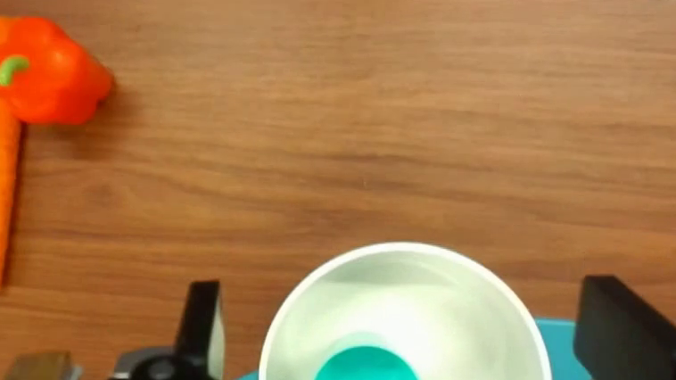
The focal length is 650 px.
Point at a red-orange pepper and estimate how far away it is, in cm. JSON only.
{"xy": [49, 78], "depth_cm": 31.3}
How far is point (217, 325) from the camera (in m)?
0.138
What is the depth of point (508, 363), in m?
0.317
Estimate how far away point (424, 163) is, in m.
0.349
